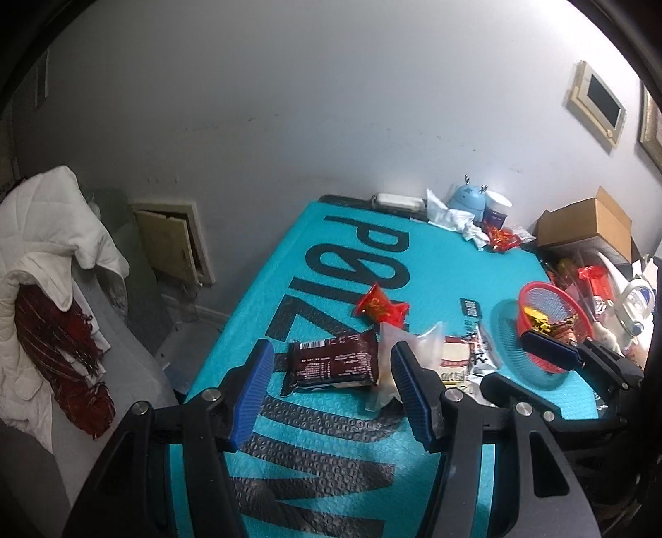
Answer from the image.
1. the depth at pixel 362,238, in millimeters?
approx. 466 millimeters
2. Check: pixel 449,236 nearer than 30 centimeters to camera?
no
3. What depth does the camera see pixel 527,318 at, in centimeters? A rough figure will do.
approx. 28 centimeters
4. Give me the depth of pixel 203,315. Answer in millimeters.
approx. 1155 millimeters
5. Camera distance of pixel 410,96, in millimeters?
approx. 438 millimeters
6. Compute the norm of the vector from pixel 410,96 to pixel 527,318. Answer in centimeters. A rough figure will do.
approx. 50 centimeters
